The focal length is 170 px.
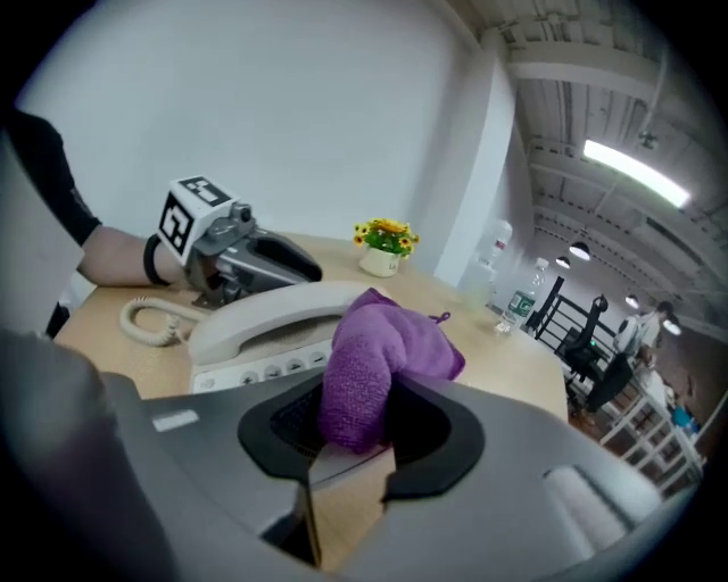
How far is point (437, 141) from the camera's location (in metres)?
0.90

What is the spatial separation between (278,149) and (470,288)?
89.5 centimetres

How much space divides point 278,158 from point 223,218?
0.64 m

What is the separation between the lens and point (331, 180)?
728 mm

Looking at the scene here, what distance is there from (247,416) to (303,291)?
11.7 centimetres

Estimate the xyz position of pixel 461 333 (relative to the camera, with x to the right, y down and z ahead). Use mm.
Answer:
(213, 105, 346)

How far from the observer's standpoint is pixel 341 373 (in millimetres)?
76

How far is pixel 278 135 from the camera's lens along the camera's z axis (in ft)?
1.68

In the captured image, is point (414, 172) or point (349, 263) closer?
point (349, 263)

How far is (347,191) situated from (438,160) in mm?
751

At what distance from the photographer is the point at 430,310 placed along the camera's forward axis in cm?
40.8

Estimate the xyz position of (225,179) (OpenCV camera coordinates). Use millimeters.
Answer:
(-550, -424, 497)

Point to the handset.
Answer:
(273, 314)

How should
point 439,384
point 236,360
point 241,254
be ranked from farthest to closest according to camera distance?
point 241,254 > point 236,360 > point 439,384

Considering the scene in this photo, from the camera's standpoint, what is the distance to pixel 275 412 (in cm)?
4.8

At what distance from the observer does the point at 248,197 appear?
0.57m

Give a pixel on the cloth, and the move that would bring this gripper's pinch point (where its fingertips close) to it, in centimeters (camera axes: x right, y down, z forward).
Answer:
(372, 367), offset (1.0, -1.4, -2.9)

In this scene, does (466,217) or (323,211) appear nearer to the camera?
(323,211)

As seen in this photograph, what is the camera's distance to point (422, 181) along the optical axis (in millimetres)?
1009
